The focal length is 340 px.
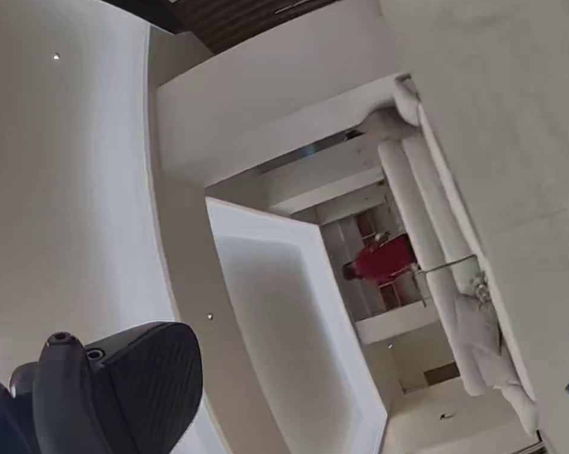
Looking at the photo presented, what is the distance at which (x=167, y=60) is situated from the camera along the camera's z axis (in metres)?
3.201

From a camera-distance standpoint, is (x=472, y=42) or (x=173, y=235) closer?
(x=472, y=42)

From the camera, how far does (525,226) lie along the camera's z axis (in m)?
0.469

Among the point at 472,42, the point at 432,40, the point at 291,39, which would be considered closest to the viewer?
the point at 472,42

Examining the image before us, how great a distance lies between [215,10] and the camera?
3.521 m

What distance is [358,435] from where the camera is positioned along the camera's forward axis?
502.7 centimetres

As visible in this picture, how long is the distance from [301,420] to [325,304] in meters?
2.533

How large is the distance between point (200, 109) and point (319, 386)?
13.069ft

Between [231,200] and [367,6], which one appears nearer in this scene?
[367,6]

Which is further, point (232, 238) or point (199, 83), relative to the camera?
point (232, 238)

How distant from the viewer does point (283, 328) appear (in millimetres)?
4382

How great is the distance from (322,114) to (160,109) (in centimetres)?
138.0

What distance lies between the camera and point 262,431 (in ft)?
9.074

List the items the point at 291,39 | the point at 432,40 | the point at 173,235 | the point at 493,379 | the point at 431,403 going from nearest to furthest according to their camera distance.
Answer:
1. the point at 432,40
2. the point at 493,379
3. the point at 291,39
4. the point at 173,235
5. the point at 431,403

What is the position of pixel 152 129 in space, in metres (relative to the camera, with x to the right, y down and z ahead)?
(-1.128, -0.735, 2.656)

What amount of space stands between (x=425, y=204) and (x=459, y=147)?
1796 mm

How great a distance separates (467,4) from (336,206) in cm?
597.7

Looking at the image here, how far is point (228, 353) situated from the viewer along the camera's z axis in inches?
113.14

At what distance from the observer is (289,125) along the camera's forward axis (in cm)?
239.7

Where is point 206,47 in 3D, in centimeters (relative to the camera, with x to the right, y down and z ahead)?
(-118.3, -230.5, 413.6)

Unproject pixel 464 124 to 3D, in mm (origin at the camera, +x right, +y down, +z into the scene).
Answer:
(370, -212, 611)

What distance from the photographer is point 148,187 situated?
246.8cm

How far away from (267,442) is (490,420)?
336.6cm
